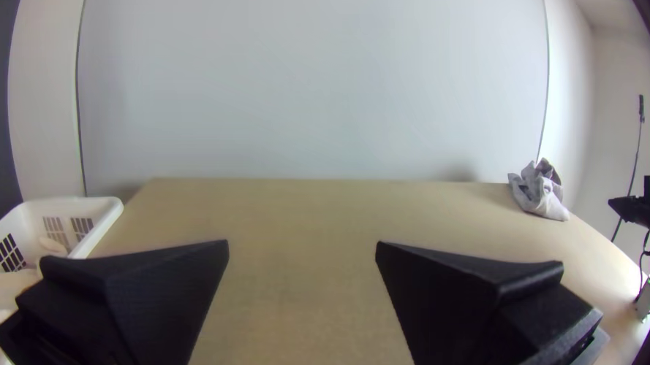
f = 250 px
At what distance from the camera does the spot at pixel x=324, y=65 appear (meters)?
About 0.604m from the camera.
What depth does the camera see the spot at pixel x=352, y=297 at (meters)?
0.253m.
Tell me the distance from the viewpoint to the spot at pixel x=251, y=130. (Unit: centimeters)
Close to 62.8cm.
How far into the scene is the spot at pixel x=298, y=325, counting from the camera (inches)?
I'd say 8.2in.
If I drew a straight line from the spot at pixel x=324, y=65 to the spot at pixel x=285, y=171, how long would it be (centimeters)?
About 30.6cm.
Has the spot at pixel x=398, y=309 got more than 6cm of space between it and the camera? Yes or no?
Yes.
